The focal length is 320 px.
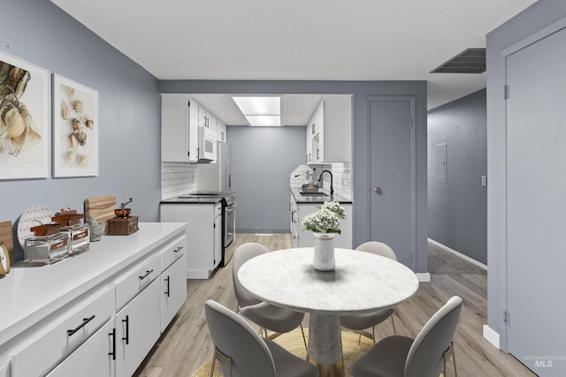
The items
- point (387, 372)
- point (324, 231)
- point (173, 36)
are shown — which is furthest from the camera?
point (173, 36)

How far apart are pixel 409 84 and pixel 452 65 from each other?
1.95 ft

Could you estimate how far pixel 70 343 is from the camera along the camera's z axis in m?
1.41

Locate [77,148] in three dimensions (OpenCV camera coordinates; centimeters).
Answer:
(-156, -30, 245)

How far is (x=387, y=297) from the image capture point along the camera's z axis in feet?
4.96

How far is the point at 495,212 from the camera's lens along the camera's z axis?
2.62m

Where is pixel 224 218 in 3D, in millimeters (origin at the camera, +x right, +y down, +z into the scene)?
(-855, 437, 4680)

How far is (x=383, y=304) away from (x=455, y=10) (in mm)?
2191

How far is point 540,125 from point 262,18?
2.10m

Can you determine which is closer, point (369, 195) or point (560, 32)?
point (560, 32)

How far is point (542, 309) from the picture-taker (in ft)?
7.06

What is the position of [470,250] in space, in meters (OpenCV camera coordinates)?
(2.89, 0.95, 4.95)

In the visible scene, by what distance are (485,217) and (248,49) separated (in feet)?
13.1

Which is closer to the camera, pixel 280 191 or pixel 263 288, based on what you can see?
pixel 263 288

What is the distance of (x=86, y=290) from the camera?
1503 millimetres

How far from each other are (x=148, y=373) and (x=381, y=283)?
171cm

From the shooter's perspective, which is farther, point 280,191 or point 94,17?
point 280,191

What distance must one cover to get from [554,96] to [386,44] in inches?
55.3

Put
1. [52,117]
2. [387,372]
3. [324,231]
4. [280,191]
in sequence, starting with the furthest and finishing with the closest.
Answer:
[280,191] → [52,117] → [324,231] → [387,372]

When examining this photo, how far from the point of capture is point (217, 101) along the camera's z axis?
15.3 feet

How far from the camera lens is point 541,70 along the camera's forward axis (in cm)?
215

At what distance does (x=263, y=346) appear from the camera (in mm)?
1276

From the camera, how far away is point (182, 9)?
2314 millimetres
